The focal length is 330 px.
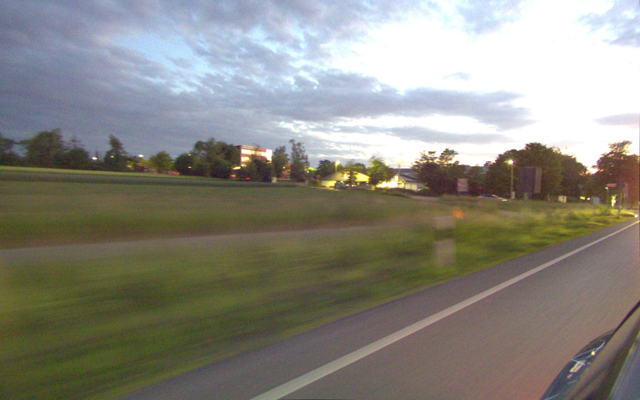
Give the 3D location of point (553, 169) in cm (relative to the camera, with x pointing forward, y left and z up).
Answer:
(7147, -5142, 548)

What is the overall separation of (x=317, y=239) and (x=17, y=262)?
215 inches

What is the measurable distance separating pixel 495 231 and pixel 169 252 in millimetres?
11976

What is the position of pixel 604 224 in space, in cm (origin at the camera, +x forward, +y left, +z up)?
(1881, -1642, -154)

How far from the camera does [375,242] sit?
883 cm

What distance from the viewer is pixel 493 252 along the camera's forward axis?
9139 millimetres

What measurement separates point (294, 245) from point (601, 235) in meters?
13.3

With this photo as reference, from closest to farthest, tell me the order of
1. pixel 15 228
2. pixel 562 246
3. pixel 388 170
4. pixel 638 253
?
pixel 15 228 < pixel 638 253 < pixel 562 246 < pixel 388 170

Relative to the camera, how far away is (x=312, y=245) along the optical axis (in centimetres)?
704

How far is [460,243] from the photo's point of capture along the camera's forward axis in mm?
10624

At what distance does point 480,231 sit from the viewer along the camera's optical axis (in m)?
12.0

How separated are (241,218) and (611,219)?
25136 millimetres

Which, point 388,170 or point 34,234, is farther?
point 388,170

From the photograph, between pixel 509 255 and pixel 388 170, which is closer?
pixel 509 255

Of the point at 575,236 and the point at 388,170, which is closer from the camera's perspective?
the point at 575,236

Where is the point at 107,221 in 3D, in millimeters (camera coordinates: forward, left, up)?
(9533, 5995, -690)

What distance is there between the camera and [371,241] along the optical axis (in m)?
8.32

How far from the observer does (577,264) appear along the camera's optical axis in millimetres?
7317

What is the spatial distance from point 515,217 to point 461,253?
34.4 feet

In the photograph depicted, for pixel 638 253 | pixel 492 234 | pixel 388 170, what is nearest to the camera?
pixel 638 253

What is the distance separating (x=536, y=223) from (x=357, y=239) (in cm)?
1353

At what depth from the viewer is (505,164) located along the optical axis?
74.3m

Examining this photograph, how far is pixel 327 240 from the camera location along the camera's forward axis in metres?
8.30
